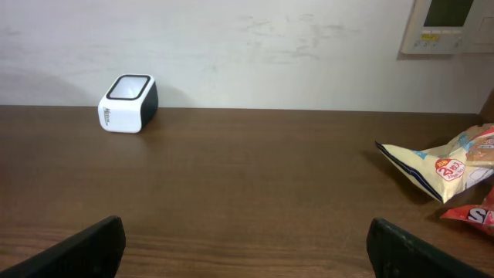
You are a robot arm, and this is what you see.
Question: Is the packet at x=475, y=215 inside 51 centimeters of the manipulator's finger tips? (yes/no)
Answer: yes

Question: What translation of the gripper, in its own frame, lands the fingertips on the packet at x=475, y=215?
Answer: right: 27.1 centimeters; down: 13.3 centimeters; forward: 15.9 centimeters

